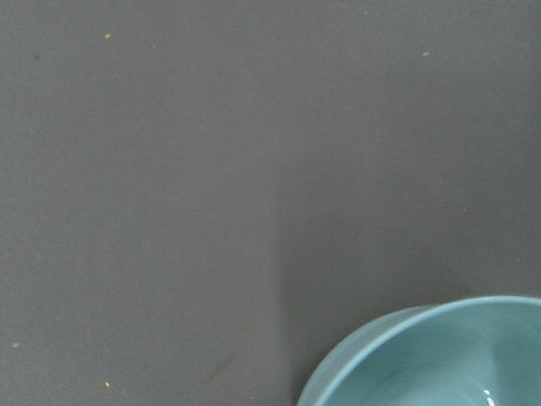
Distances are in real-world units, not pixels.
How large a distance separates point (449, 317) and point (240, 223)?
0.256ft

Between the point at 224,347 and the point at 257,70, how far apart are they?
0.10 m

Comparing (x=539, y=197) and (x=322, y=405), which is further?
(x=539, y=197)

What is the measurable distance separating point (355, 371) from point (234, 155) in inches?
3.33

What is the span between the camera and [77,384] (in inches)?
6.65

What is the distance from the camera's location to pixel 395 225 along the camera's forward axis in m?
0.18

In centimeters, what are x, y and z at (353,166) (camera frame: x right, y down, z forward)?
(2.9, -1.3, 18.2)

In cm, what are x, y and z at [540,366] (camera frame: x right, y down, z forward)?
(9.1, 5.5, 17.6)

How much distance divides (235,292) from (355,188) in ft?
0.18

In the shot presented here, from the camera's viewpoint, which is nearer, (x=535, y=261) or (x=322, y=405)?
(x=322, y=405)

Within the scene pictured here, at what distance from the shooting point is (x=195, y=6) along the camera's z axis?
174mm

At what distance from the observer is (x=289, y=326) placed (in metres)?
0.18

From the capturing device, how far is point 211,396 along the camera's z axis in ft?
0.57

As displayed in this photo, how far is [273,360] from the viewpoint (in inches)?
7.02

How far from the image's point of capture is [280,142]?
179mm

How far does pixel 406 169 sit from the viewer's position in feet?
0.61

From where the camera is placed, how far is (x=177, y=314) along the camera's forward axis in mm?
174

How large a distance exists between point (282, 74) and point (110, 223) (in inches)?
3.02

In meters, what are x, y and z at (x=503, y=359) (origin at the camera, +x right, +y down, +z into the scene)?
(0.080, 0.053, 0.179)

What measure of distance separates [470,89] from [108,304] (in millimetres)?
147
